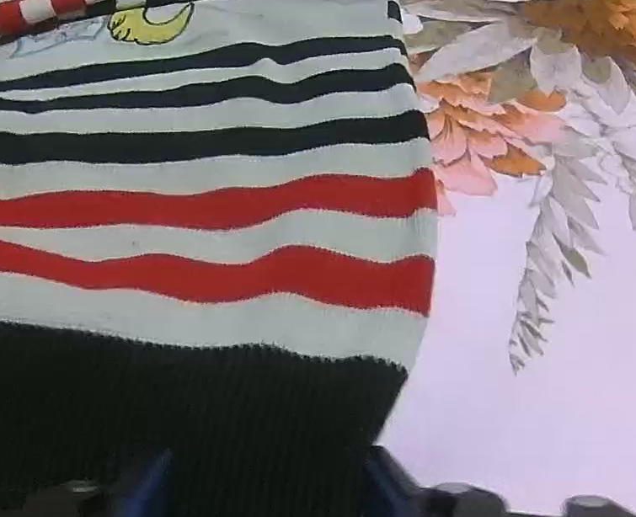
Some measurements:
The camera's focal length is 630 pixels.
(1) Please tell me the depth of the point at (430, 213) as seen from the camera.
A. 0.10 m B. 0.20 m
Solution: B
(2) how far apart the point at (472, 220) and the point at (506, 156)
A. 0.04 m B. 0.40 m C. 0.18 m D. 0.09 m
Solution: A
(3) Where along the depth axis is the point at (548, 193), counting from the camera?
A. 0.21 m B. 0.31 m C. 0.44 m D. 0.15 m
Solution: A
(4) What distance separates the point at (506, 156) from the camera?
A. 0.10 m B. 0.23 m C. 0.15 m
Solution: B
(5) Could you figure out which of the point at (274, 157) and the point at (553, 34) is farther away?
A. the point at (274, 157) B. the point at (553, 34)
Solution: B
(6) Which object has the greater depth, the point at (594, 17) or the point at (472, 220)?
A. the point at (472, 220) B. the point at (594, 17)
Solution: B
(7) Distance, the point at (553, 34) to the point at (594, 17)? Roughly is fine.
Solution: 0.04 m
